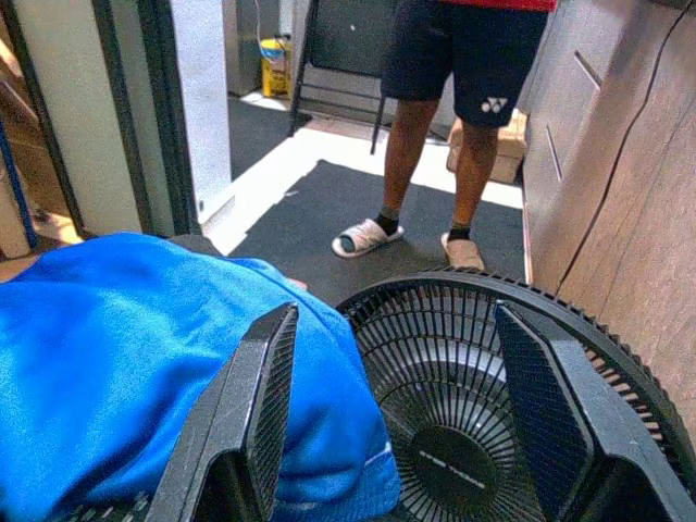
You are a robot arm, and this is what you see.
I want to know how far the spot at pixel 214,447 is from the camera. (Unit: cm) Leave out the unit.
6.9
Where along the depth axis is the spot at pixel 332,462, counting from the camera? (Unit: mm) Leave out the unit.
181
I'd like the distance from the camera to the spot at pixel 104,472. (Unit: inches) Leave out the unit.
5.1
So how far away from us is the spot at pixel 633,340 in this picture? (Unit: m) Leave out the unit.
0.607
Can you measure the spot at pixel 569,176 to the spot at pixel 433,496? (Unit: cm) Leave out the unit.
94.7
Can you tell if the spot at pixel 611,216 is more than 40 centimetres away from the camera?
yes
